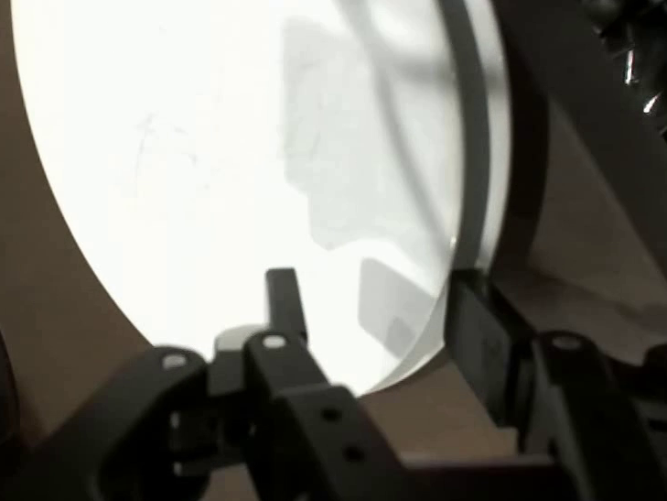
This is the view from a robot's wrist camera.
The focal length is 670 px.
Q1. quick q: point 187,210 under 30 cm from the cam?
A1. Yes

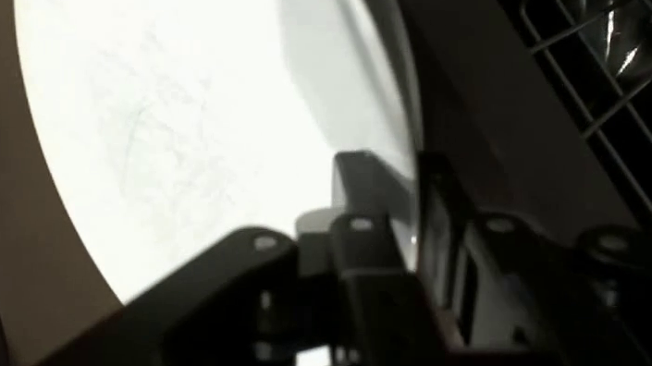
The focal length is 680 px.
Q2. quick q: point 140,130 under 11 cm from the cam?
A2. No

